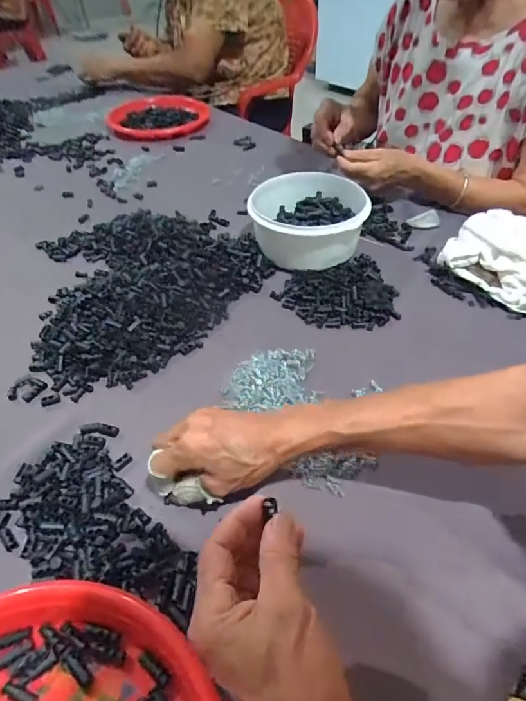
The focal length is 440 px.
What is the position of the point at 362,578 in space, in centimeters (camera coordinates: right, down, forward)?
(7.7, 17.6, 33.7)

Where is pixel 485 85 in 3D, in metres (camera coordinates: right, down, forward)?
(0.328, -0.389, 0.642)

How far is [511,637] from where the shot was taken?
0.306 m

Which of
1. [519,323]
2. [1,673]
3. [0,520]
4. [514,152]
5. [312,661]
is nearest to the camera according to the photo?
[312,661]

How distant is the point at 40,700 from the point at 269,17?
143.3 cm

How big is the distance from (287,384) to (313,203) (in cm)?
30.7

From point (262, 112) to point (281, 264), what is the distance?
0.933 m

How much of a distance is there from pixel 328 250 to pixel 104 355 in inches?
12.31

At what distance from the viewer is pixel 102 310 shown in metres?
0.506

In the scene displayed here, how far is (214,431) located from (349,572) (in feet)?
0.500

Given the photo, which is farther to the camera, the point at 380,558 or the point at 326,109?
the point at 326,109

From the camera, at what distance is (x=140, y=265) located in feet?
1.912

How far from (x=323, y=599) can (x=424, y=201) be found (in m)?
0.628

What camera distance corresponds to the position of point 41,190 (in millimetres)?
799

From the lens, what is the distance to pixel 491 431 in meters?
0.288

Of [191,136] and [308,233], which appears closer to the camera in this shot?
[308,233]

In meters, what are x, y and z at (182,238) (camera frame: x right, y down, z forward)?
(-0.111, -0.153, 0.599)

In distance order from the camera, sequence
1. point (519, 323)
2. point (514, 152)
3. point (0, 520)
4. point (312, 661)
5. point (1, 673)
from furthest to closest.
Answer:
1. point (514, 152)
2. point (519, 323)
3. point (0, 520)
4. point (1, 673)
5. point (312, 661)

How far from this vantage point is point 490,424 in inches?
11.25

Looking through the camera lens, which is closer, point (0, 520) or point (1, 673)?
point (1, 673)

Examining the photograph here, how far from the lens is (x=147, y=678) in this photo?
0.952 feet

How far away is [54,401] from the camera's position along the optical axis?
462 mm

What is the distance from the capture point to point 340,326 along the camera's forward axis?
53.0cm
